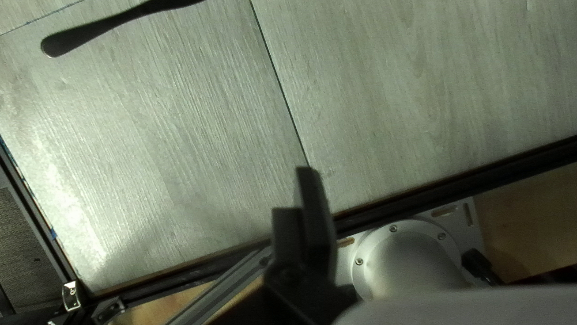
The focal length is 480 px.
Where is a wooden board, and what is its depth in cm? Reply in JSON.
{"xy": [144, 124], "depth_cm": 51.2}
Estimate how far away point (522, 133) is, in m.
0.51
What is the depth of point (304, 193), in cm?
13.1
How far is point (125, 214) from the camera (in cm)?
55.1
